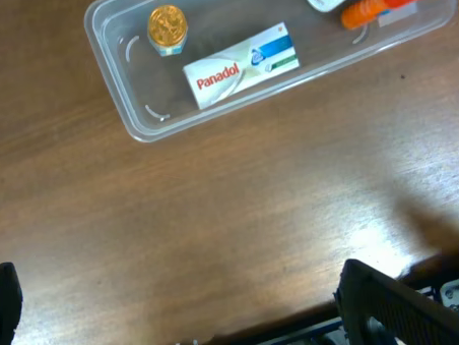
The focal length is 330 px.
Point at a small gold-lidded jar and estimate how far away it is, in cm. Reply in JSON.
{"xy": [167, 22], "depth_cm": 33.5}
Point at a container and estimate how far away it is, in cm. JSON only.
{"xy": [233, 7], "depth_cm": 38.6}
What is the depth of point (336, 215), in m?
0.420
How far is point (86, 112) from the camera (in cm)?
39.5
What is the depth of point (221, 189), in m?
0.412
